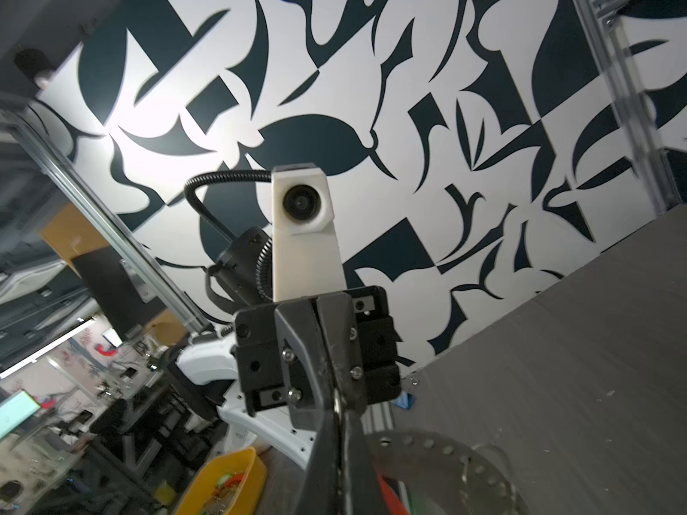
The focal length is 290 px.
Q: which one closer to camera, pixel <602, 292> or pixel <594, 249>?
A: pixel <602, 292>
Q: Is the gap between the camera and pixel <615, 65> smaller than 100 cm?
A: Yes
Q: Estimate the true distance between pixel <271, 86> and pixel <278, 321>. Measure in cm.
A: Approximately 56.3 cm.
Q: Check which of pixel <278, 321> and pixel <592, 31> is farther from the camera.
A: Pixel <592, 31> is further away.
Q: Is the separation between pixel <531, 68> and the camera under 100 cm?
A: Yes
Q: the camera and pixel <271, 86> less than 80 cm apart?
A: Yes
